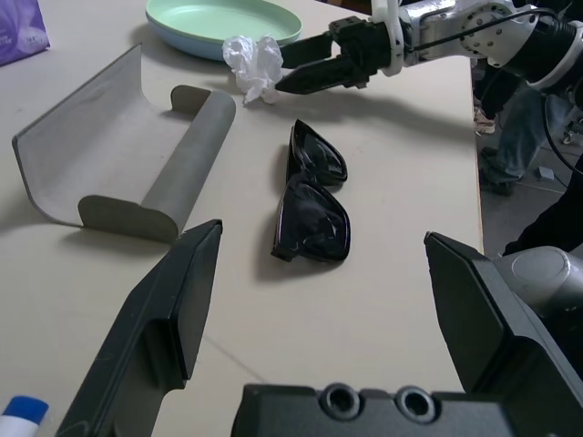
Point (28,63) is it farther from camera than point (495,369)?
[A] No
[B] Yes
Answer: B
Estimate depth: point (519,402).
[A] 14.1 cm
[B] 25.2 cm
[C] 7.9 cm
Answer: C
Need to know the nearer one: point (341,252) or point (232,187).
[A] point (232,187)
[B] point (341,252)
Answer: B
